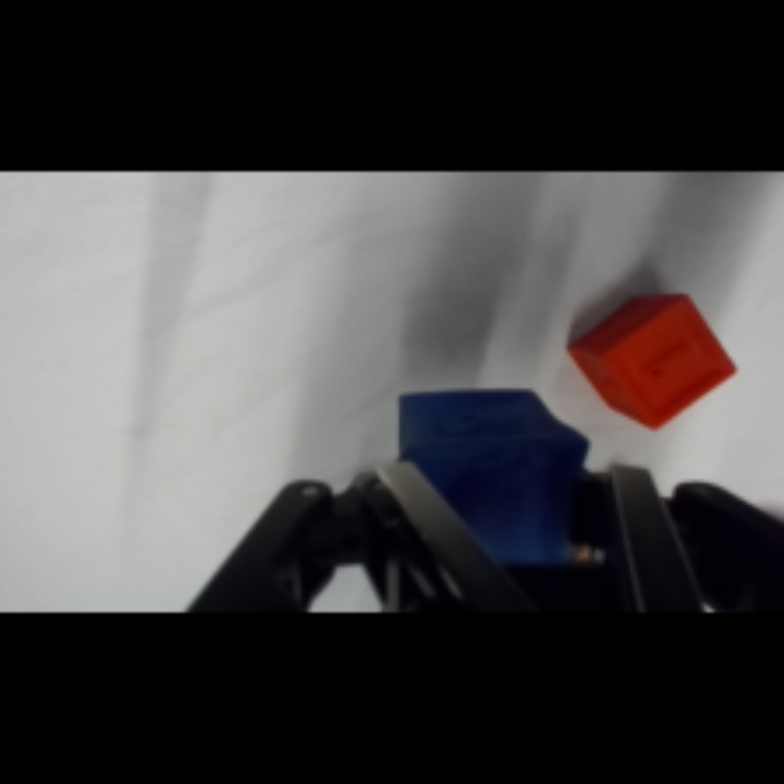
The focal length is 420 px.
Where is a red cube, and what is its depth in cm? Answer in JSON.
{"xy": [652, 358], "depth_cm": 23.5}
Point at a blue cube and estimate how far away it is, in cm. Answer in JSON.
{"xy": [488, 474], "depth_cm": 12.7}
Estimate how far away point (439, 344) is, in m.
0.284
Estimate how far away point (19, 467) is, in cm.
30.6
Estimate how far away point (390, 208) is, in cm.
26.7
